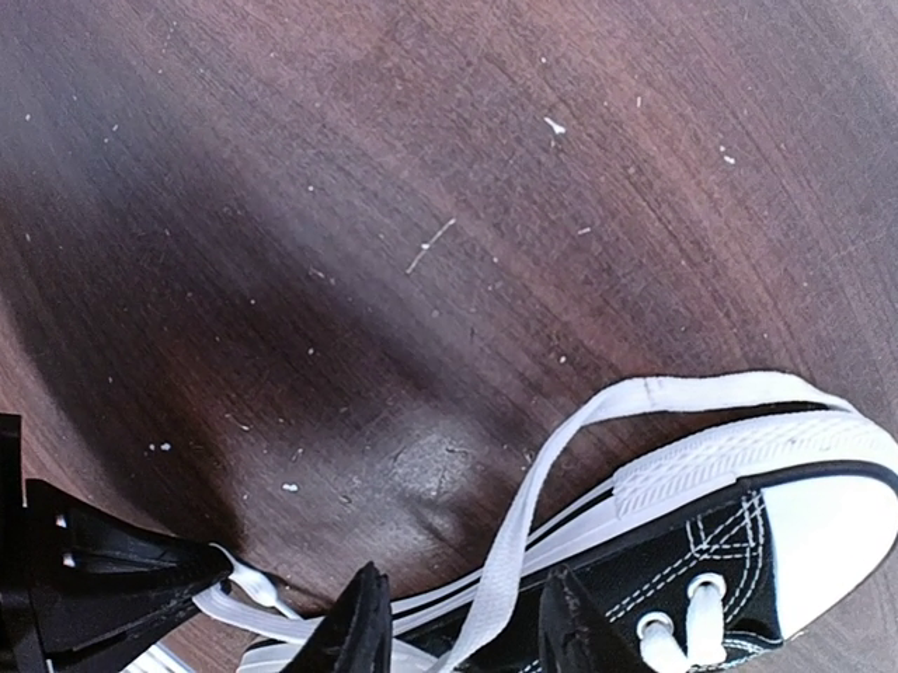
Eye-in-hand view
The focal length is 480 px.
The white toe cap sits 0.099 meters from the gripper's fingertips.
